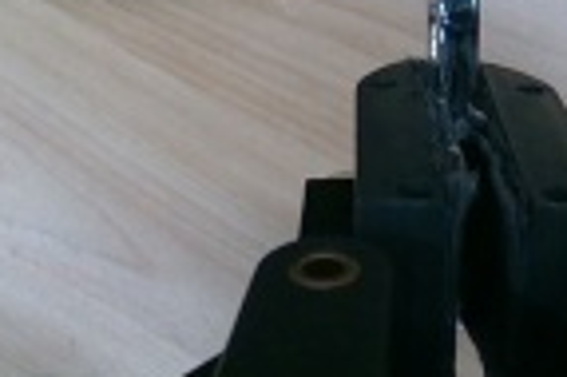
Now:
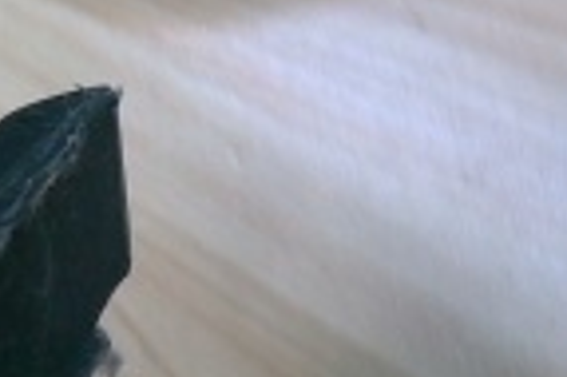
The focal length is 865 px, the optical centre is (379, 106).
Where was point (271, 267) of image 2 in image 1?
[198, 191]
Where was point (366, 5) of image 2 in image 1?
[255, 3]
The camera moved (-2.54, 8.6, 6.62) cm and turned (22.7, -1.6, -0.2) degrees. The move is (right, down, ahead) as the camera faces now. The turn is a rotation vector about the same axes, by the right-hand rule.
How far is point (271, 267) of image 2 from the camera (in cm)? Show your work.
In image 1: (198, 191)
Lens distortion: small
With the camera's turn undone = (198, 191) rotated by (-22.7, 1.6, 0.2) degrees = (201, 570)
Shift in y = 570 − 267 = 303 px
Pixels from centre = 570 − 106 = 464 px
Depth = (focal length × move down − pixels from centre × move ahead) / shift = (865 × 8.6 − 464 × 6.62) / 303 = (7439 − 3071.68) / 303 = 4367.32 / 303 = 14.4 cm
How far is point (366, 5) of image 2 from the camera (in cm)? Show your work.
In image 1: (255, 3)
Lens distortion: small
With the camera's turn undone = (255, 3) rotated by (-22.7, 1.6, 0.2) degrees = (276, 352)
Shift in y = 352 − 5 = 347 px
Pixels from centre = 352 − 106 = 246 px
Depth = (focal length × move down − pixels from centre × move ahead) / shift = (865 × 8.6 − 246 × 6.62) / 347 = (7439 − 1628.52) / 347 = 5810.48 / 347 = 16.7 cm
